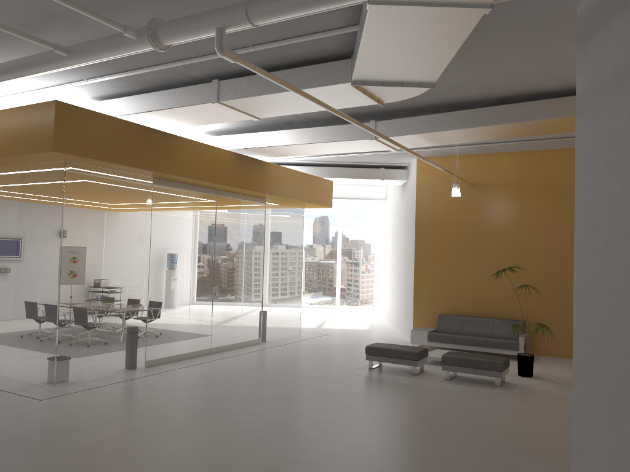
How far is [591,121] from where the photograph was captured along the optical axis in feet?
16.4

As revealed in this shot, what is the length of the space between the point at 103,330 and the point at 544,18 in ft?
24.3

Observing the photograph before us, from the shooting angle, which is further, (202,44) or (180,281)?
(180,281)

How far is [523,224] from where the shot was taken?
1211 cm

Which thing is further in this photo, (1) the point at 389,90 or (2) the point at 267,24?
(1) the point at 389,90

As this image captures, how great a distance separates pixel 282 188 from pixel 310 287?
972 cm

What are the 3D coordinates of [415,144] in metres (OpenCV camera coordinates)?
(1.77, -1.61, 9.62)

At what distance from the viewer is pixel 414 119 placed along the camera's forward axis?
8.87 metres

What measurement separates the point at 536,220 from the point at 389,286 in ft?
20.6

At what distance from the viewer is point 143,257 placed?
9.30 metres

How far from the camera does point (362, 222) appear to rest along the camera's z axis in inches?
844

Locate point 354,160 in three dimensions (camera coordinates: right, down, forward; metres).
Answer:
(1.01, -1.94, 14.05)

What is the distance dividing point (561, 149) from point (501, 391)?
5.99m

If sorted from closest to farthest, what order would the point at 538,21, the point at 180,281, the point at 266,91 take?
the point at 538,21
the point at 266,91
the point at 180,281

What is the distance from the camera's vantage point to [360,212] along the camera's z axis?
2145 cm

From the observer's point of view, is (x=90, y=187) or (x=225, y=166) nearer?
(x=90, y=187)

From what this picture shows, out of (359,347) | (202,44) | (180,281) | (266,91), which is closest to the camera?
(202,44)

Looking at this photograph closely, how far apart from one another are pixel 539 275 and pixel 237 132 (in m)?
7.17

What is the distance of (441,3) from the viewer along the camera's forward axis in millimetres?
4507

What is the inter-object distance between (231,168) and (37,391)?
509 cm

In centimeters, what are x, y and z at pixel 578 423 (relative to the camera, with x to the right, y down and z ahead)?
(245, 174, 507)

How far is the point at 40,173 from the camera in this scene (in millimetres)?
8230

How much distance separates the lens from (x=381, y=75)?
20.7ft
